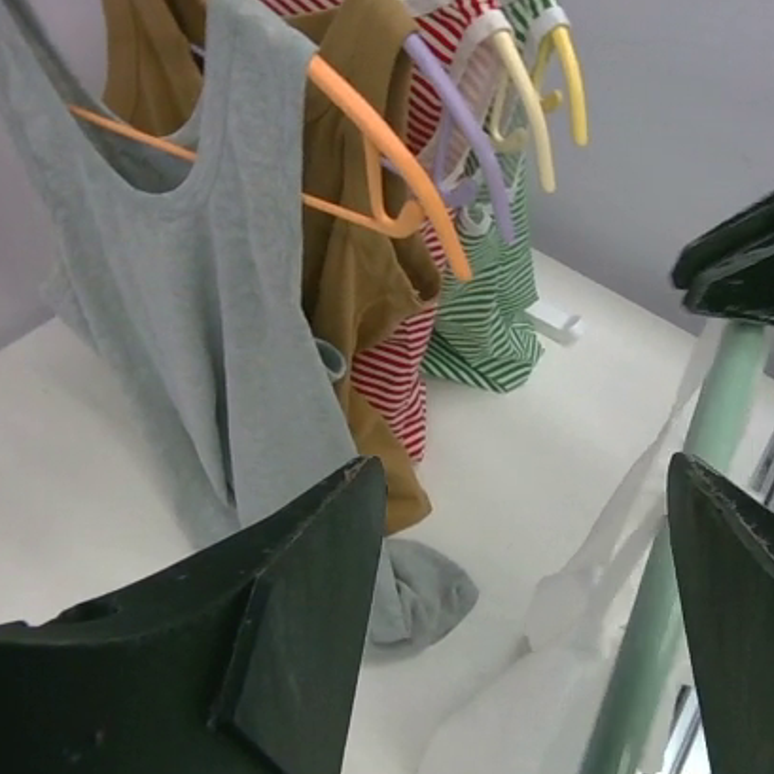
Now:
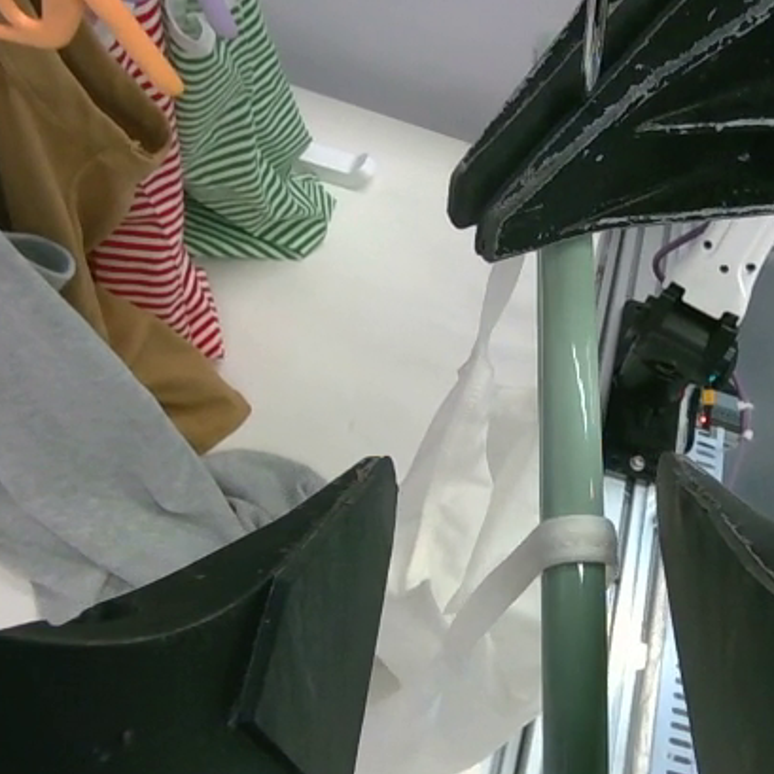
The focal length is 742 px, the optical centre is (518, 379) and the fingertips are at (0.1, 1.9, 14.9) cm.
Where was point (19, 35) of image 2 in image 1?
[378, 226]
